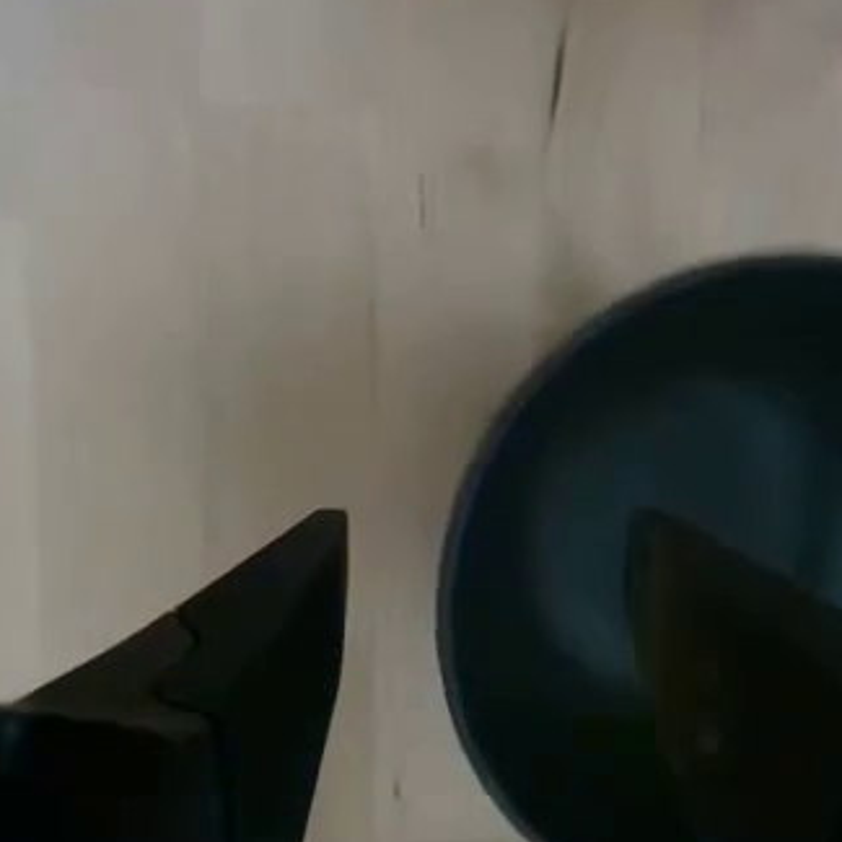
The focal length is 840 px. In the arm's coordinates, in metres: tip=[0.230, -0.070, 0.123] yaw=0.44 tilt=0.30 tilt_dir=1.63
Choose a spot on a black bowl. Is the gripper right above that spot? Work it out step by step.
Black bowl: at (788, 402)
Spot straight below the gripper: (396, 432)
Error right in the picture ~ 0.109 m
Error up in the picture ~ 0.009 m
Picture right, in the arm's axes = (cos(yaw), sin(yaw)) = (cos(0.44), sin(0.44)) = (0.905, 0.426)
Picture up, in the arm's axes = (-sin(yaw), cos(yaw)) = (-0.426, 0.905)
Move = error right * picture right + error up * picture up = 0.109 * (0.905, 0.426) + 0.009 * (-0.426, 0.905) = (0.095, 0.055) m
Target = tip + move = (0.230, -0.070) + (0.095, 0.055) = (0.325, -0.015) m
Distance to move = sqrt(0.095**2 + 0.055**2) = 0.110 m
Lined up (within 0.02 m)? 0.110 >= 0.02, so no
